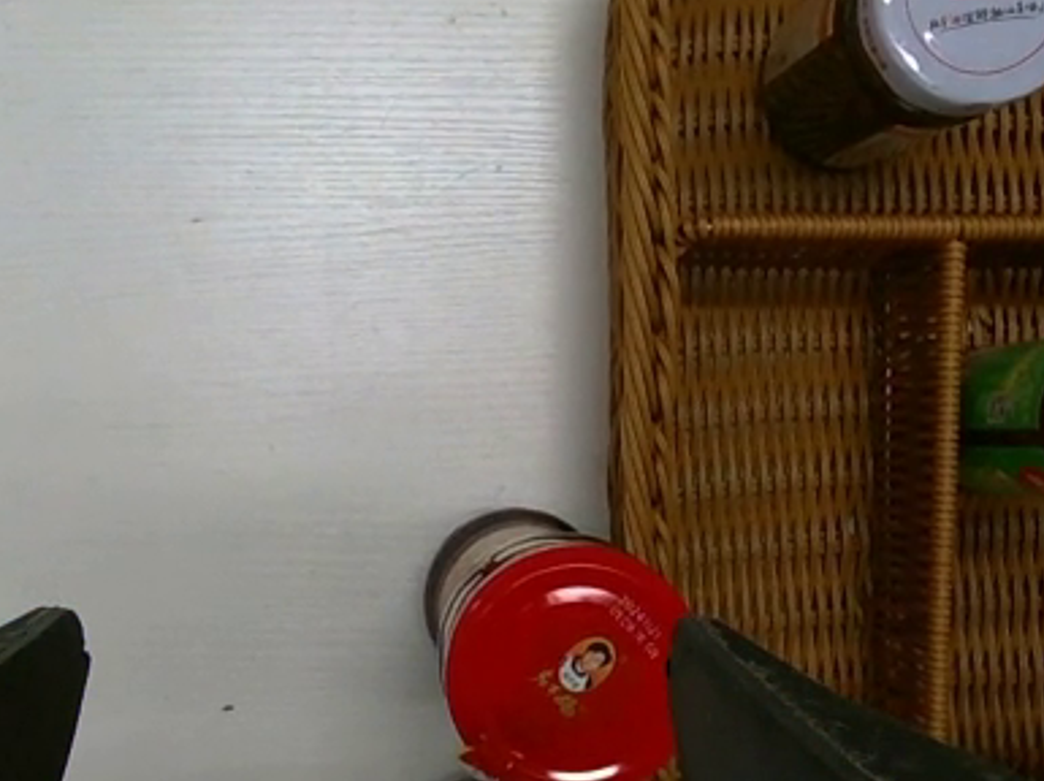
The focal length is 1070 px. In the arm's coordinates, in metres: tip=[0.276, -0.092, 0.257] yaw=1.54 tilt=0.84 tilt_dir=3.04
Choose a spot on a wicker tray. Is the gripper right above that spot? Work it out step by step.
Wicker tray: at (804, 307)
Going straight down, the gripper lands at: (350, 534)
Offset right in the image ≈ 0.167 m
Offset up in the image ≈ 0.083 m
Image right, in the arm's axes = (cos(yaw), sin(yaw)) = (cos(1.54), sin(1.54)) = (0.031, 1.000)
Image up, in the arm's axes = (-sin(yaw), cos(yaw)) = (-1.000, 0.031)
Move = offset right × image right + offset up × image up = 0.167 × (0.031, 1.000) + 0.083 × (-1.000, 0.031) = (-0.078, 0.170) m
Target = tip + move = (0.276, -0.092) + (-0.078, 0.170) = (0.198, 0.078) m
Length of the move = √((-0.078)² + 0.170²) = 0.187 m
Lined up (within 0.02 m)? 0.187 ≥ 0.02, so no
